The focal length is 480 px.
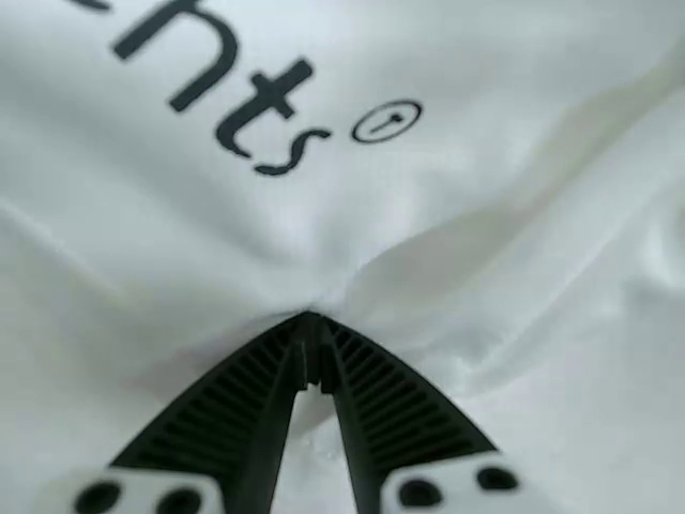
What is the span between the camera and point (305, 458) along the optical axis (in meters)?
0.17

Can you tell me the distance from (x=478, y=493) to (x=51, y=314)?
0.12 meters

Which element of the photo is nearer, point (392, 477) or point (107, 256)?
point (392, 477)

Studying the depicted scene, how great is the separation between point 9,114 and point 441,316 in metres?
0.13

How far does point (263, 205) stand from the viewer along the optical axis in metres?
0.13

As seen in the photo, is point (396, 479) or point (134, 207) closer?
point (396, 479)

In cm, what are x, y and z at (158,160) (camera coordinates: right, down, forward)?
(-4.8, -2.5, 12.6)

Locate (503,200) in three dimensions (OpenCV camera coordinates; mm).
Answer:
(47, -16, 143)

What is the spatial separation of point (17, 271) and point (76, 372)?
0.105 feet

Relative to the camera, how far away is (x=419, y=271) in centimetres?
15.1

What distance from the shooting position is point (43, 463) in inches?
5.59

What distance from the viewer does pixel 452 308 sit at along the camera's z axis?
0.513ft

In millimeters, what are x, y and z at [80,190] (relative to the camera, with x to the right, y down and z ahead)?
(-69, -17, 128)

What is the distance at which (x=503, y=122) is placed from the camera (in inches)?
5.16

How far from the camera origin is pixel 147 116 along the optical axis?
120 millimetres

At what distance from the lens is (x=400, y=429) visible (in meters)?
0.11

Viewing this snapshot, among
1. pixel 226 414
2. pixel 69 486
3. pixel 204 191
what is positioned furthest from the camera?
pixel 204 191

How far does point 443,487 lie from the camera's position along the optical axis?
0.292 feet

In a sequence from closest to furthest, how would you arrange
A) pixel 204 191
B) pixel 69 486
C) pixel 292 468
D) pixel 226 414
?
pixel 69 486
pixel 226 414
pixel 204 191
pixel 292 468

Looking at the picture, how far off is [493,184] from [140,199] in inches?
3.89

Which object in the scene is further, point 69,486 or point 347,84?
point 347,84

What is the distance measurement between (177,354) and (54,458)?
1.74 inches
